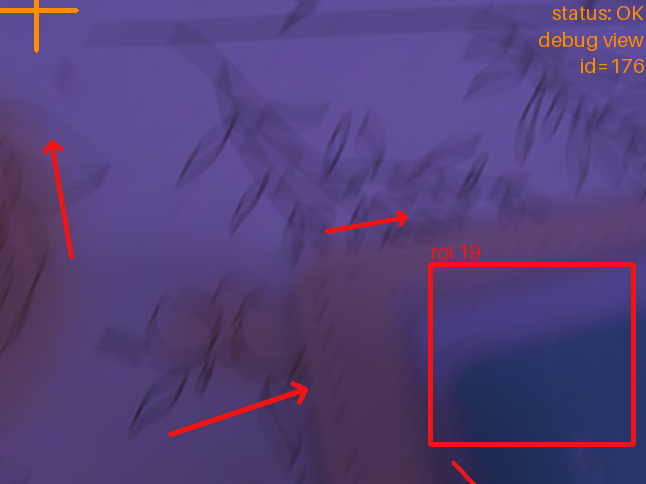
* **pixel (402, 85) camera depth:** 10.9 cm
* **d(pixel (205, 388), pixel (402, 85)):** 4.6 cm
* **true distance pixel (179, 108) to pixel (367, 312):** 3.5 cm
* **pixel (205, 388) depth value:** 10.0 cm
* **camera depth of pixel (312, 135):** 10.6 cm
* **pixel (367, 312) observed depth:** 10.3 cm
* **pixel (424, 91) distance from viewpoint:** 10.9 cm
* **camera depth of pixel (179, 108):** 10.4 cm
